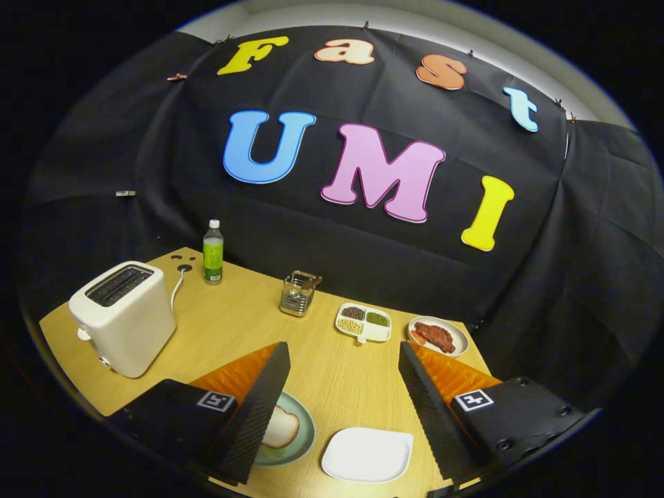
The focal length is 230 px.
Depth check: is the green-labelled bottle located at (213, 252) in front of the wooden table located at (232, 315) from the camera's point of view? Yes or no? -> no
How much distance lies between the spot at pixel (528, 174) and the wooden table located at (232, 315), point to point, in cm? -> About 108.2 cm.
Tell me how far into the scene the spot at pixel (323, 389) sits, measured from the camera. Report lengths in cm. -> It's about 33.7 cm away.
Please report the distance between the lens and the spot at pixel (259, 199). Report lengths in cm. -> Maybe 72.1 cm.
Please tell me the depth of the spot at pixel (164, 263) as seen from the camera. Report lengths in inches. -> The depth is 24.3 in.
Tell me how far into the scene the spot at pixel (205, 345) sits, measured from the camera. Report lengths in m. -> Depth: 0.367 m.
